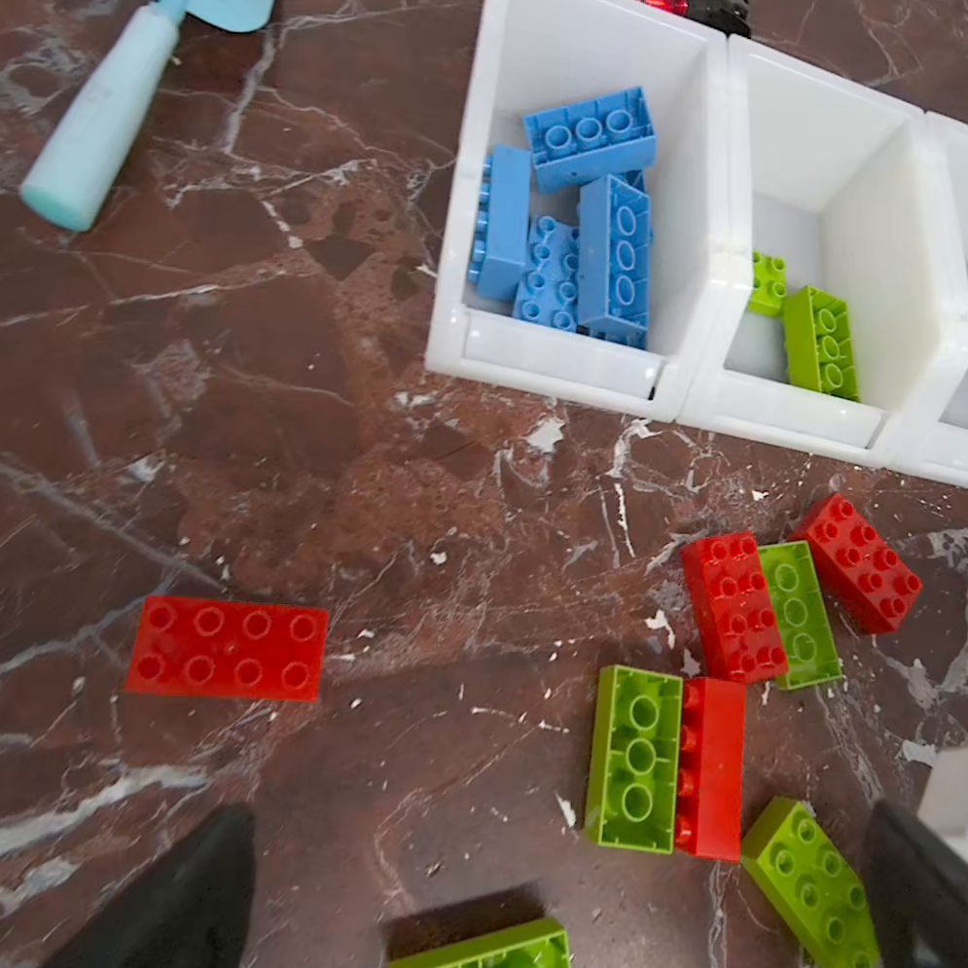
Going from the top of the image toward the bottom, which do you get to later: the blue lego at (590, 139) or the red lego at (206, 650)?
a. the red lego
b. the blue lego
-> a
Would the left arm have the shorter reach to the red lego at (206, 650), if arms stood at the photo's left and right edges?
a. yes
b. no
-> a
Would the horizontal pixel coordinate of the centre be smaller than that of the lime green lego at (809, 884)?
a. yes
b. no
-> a
